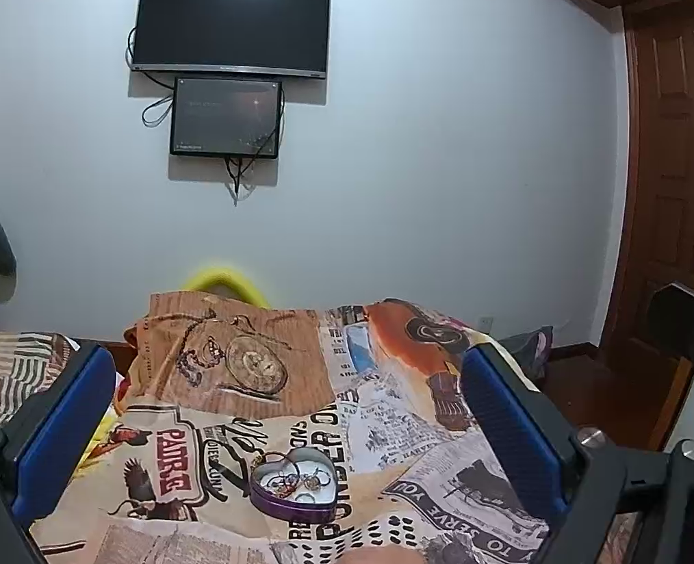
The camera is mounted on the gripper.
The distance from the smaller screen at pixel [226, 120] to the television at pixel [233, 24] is 0.37 metres.
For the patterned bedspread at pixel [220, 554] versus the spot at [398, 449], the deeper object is the spot at [398, 449].
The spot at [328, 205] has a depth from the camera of 1.63 metres.
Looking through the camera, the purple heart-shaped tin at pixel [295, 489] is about 0.43 metres away.
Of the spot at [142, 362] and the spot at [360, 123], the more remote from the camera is the spot at [360, 123].
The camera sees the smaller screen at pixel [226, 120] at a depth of 1.37 metres.
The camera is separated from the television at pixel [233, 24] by 1.28 metres.
